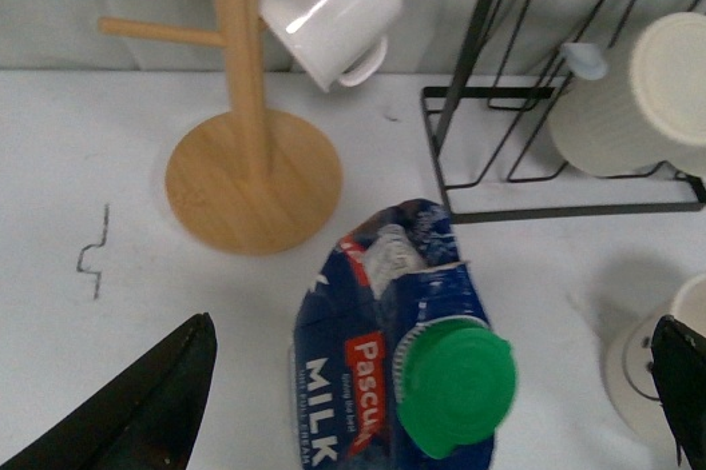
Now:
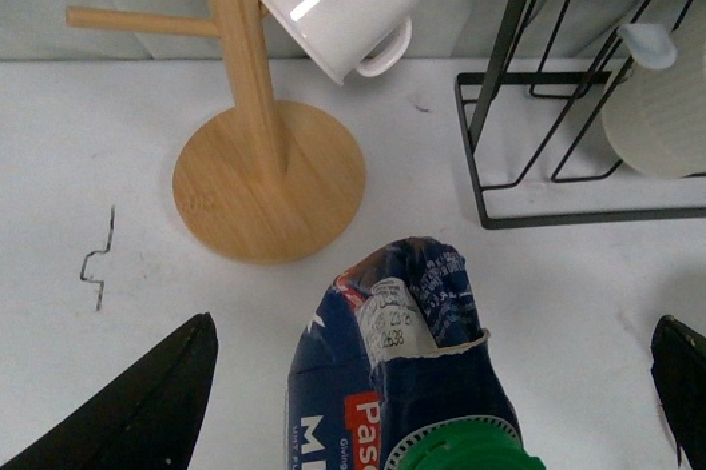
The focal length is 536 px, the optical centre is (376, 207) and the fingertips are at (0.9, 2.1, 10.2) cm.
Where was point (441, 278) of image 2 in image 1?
[432, 223]
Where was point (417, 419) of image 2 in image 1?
[419, 318]
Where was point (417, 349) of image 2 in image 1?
[418, 268]
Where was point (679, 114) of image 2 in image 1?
[611, 118]
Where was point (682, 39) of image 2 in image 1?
[611, 56]
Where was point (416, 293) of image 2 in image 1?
[411, 236]
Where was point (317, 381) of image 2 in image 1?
[320, 331]
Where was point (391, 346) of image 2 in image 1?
[397, 269]
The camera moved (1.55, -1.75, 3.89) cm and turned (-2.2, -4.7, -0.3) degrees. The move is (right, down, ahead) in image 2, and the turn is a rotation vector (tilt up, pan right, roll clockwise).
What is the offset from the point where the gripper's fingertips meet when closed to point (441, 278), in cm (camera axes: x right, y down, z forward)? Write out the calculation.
Same point in image 1: (432, 223)
Lens distortion: small
Without the rotation = (432, 223) rotated by (2.2, 4.7, 0.3) degrees = (477, 203)
Parallax in y = 203 - 278 = -75 px
Pixels from centre = 203 - 207 = -4 px
Depth = (focal length × move down - pixels from centre × move ahead) / parallax = (536 × (-1.75) - (-4) × 3.89) / (-75) = (-938 - (-15.56)) / (-75) = -922.44 / (-75) = 12.3 cm
Right of the camera = (x - centre x) × depth / focal length = (441 - 376) × 12.3 / 536 = 1.5 cm
Down from the camera = (y - centre y) × depth / focal length = (278 - 207) × 12.3 / 536 = 1.6 cm
Offset = (right, down, depth) - fingertips = (1.5, 1.6, 12.3) - (0.9, 2.1, 10.2) = (0.6, -0.5, 2.1) cm
Between the fingers? no
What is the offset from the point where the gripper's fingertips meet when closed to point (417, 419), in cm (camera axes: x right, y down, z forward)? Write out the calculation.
Same point in image 1: (419, 318)
Lens distortion: small
Without the rotation = (419, 318) rotated by (2.2, 4.7, 0.3) degrees = (463, 298)
Parallax in y = 298 - 419 = -121 px
Pixels from centre = 298 - 207 = 91 px
Depth = (focal length × move down - pixels from centre × move ahead) / parallax = (536 × (-1.75) - 91 × 3.89) / (-121) = (-938 - 353.99) / (-121) = -1291.99 / (-121) = 10.7 cm
Right of the camera = (x - centre x) × depth / focal length = (417 - 376) × 10.7 / 536 = 0.8 cm
Down from the camera = (y - centre y) × depth / focal length = (419 - 207) × 10.7 / 536 = 4.2 cm
Offset = (right, down, depth) - fingertips = (0.8, 4.2, 10.7) - (0.9, 2.1, 10.2) = (-0.1, 2.1, 0.5) cm
Between the fingers? no
